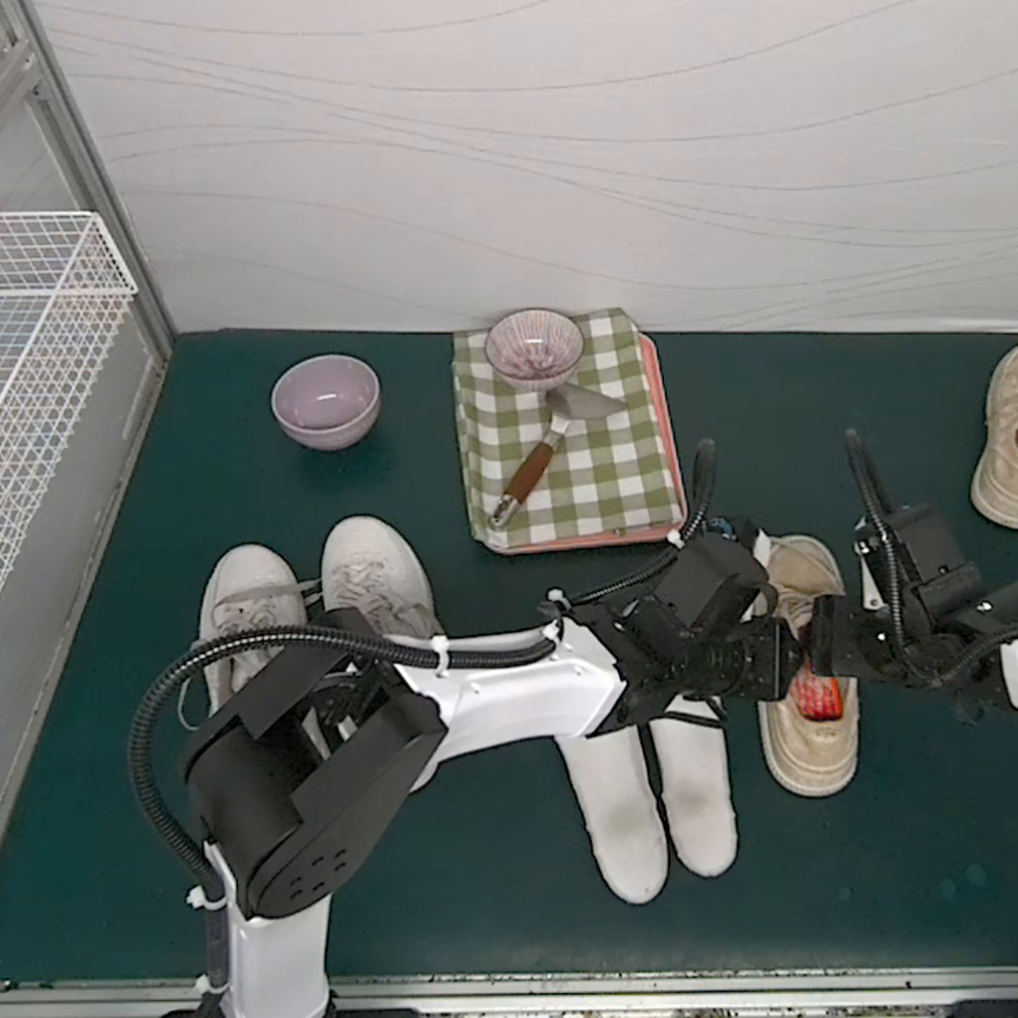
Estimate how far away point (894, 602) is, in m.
0.736
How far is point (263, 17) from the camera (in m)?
0.947
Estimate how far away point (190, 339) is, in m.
1.239
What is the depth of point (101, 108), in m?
1.012
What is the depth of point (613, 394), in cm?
118.0
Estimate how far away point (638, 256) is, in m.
1.167
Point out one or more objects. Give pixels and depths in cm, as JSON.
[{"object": "metal spatula wooden handle", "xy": [567, 401], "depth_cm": 118.3}, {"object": "pink speckled bowl on cloth", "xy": [527, 346], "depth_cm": 119.2}, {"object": "green white checkered cloth", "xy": [609, 475], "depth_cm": 110.3}]
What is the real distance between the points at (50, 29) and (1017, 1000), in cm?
118.4
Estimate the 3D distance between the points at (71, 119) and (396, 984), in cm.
86.1
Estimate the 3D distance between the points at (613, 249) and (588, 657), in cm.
62.6
